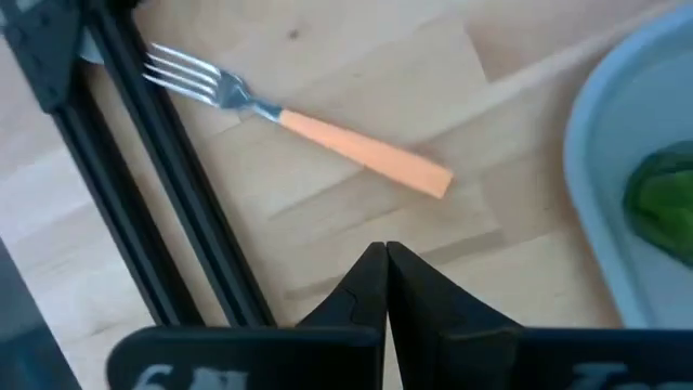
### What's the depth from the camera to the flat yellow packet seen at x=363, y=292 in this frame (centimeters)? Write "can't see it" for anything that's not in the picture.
can't see it

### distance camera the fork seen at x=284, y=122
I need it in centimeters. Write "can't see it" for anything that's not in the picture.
22.3

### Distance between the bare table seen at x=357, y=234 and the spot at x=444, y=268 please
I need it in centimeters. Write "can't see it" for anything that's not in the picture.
5.8

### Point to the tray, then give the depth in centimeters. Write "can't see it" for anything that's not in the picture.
x=606, y=217, 19.2 cm

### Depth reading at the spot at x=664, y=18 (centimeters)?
16.5

